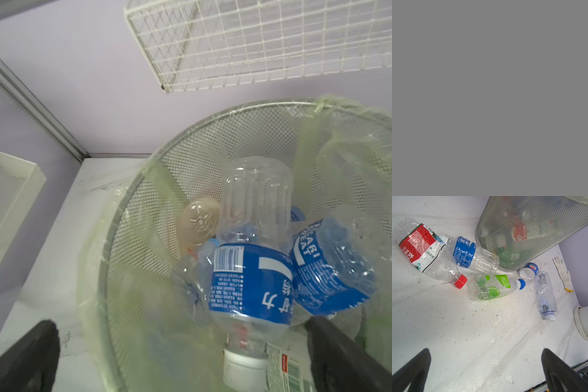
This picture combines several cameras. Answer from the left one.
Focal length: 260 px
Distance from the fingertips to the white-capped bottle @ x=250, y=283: 10.0 cm.
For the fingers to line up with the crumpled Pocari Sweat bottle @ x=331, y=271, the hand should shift 11.4 cm right.
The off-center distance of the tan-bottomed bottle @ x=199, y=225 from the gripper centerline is 2.8 cm right.
